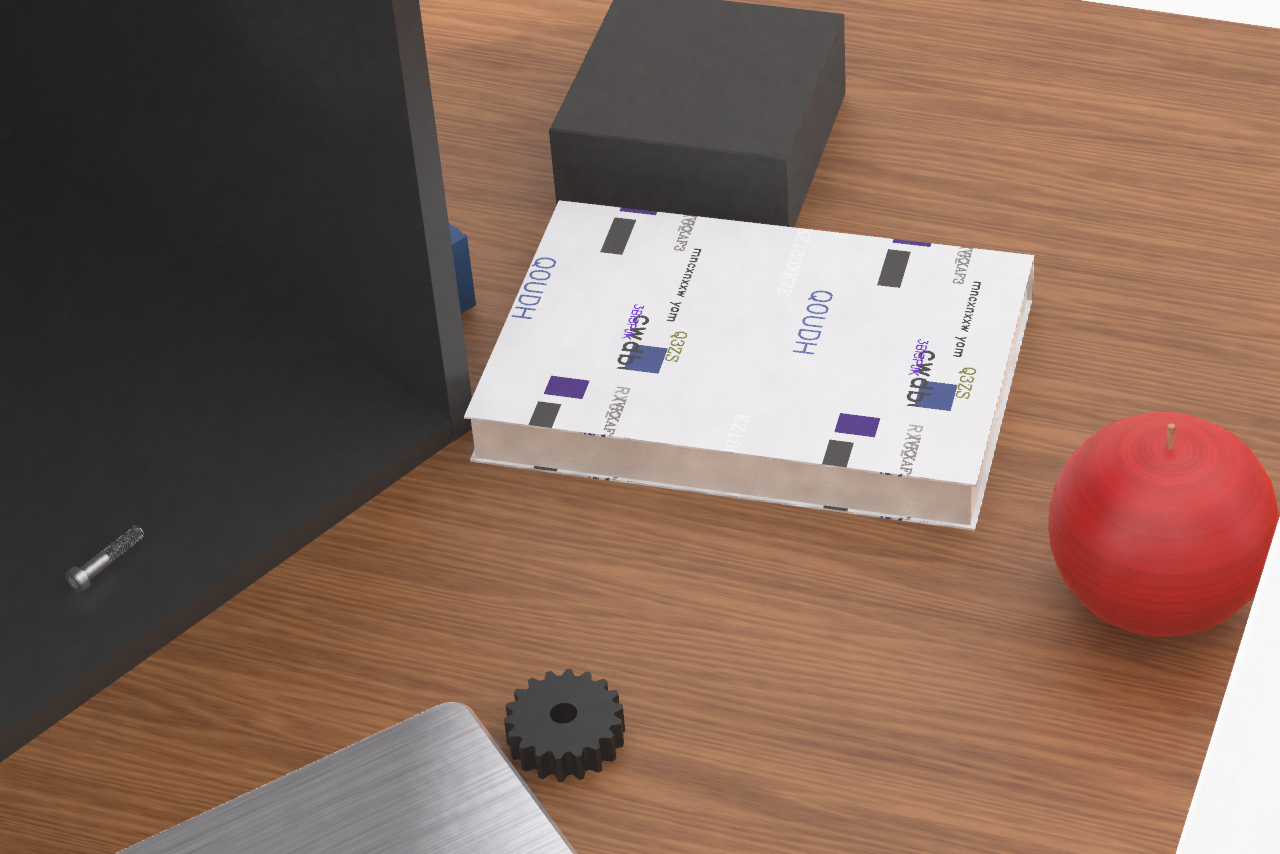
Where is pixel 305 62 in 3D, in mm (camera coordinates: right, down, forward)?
(-122, -133, 1082)

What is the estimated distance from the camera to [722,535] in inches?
43.67

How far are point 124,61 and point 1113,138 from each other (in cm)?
41.9

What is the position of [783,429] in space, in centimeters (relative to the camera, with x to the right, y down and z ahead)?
(5.4, 0.1, 111.5)

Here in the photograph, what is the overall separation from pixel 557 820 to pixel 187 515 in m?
0.20

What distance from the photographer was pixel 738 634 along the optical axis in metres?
1.07

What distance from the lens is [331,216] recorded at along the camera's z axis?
113.0 centimetres

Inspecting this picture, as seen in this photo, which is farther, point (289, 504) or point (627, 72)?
point (627, 72)

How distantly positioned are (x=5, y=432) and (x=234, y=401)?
0.295 ft

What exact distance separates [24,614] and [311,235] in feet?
0.61

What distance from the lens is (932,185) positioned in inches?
49.43

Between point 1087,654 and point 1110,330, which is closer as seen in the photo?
point 1087,654

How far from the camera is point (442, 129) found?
4.283 feet

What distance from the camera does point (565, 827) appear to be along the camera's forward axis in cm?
101.0

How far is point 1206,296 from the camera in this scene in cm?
119.2

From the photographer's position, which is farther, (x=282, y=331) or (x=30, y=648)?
(x=282, y=331)

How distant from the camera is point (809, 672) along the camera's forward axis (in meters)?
1.06
